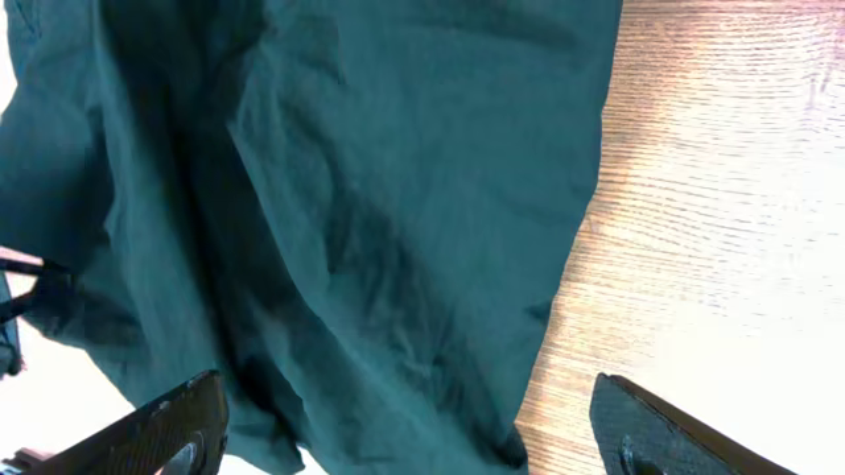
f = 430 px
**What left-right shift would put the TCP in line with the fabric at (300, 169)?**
7.0 centimetres left, more or less.

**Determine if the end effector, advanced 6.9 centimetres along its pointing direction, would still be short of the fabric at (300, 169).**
yep

